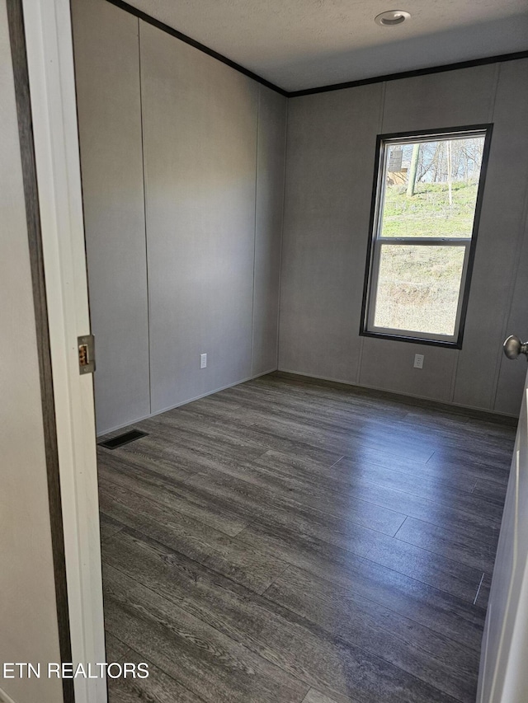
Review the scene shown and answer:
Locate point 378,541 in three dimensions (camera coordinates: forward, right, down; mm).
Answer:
(2029, 526, 873)

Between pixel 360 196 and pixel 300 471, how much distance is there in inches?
105

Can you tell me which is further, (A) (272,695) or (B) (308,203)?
(B) (308,203)

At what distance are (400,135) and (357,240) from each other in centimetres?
93

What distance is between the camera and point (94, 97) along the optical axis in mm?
2619

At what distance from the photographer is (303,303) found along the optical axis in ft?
15.0

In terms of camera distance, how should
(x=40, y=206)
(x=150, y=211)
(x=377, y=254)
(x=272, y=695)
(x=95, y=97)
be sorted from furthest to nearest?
1. (x=377, y=254)
2. (x=150, y=211)
3. (x=95, y=97)
4. (x=272, y=695)
5. (x=40, y=206)

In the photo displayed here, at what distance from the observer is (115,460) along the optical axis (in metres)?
2.70

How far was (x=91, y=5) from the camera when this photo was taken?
2529mm

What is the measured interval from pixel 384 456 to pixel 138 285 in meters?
2.04

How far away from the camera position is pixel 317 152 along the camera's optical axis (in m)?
4.23

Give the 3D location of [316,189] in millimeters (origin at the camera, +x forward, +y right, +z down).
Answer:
(4293, 510, -1574)

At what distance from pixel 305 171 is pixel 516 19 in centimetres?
198

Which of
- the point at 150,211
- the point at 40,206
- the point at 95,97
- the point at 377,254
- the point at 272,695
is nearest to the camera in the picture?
the point at 40,206

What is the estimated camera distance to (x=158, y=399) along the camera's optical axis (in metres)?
3.46

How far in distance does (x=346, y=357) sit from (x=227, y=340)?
121 cm

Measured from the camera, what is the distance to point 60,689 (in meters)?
1.05

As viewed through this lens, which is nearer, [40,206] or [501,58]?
[40,206]

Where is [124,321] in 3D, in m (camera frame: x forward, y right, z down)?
(3.06, -0.96, -0.21)

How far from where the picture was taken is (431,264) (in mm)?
3863

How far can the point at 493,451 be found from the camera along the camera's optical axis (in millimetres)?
3008

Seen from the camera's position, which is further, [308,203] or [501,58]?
[308,203]

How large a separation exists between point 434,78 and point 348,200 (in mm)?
1136
